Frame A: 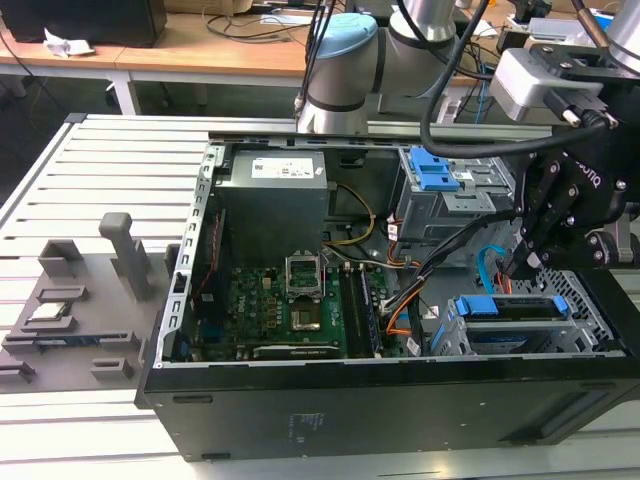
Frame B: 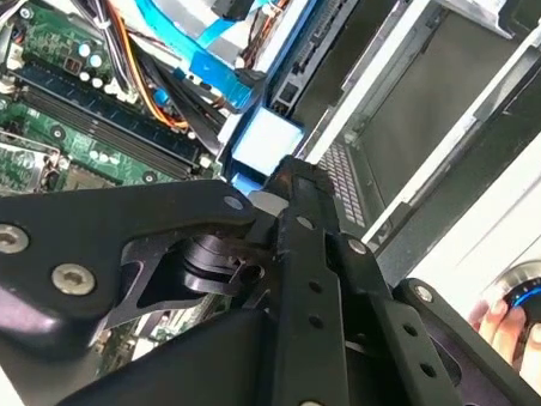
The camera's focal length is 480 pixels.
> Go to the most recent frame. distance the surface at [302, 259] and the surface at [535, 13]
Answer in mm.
134
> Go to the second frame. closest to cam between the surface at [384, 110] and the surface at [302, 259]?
surface at [302, 259]
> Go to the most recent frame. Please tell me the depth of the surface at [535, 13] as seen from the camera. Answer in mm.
166
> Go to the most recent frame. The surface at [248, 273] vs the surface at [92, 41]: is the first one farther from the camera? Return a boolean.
False
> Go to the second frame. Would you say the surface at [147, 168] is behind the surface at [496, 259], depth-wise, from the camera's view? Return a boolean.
False
